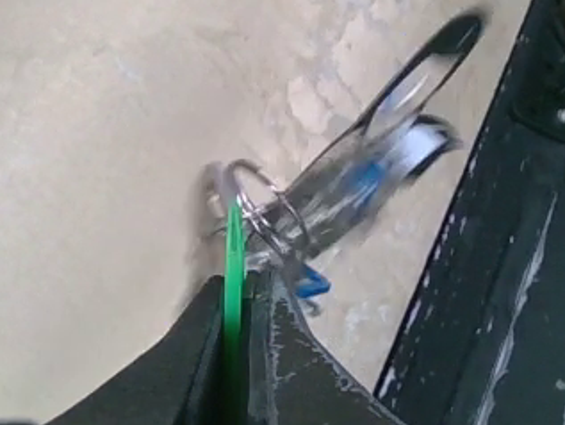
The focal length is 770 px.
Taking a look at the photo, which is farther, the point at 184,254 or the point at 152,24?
the point at 152,24

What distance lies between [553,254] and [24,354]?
33.9 cm

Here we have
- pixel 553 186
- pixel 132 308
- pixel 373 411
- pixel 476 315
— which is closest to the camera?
pixel 373 411

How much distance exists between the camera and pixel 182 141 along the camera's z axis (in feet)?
1.645

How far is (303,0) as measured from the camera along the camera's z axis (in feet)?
1.796

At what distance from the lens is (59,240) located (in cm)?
47.0

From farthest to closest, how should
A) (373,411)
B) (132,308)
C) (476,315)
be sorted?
(476,315) > (132,308) > (373,411)

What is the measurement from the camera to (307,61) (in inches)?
21.02

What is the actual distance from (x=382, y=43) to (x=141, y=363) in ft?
1.576

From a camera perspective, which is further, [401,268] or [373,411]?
[401,268]

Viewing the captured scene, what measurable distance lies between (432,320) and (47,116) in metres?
0.277

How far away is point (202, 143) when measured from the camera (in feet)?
1.651

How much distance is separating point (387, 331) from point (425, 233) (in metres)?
0.071

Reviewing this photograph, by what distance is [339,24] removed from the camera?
54.6 centimetres

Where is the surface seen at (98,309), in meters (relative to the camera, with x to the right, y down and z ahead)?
(-0.109, 0.057, 0.462)

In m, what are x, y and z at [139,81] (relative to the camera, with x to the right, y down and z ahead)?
(-0.095, -0.088, 0.509)

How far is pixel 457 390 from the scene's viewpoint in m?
0.479

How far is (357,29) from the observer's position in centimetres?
54.8

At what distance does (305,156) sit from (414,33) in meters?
0.131

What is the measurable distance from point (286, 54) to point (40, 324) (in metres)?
0.239

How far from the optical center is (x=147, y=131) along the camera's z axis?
499mm

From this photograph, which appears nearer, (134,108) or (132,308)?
(132,308)

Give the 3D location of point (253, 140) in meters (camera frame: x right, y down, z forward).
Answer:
(-0.019, -0.048, 0.509)
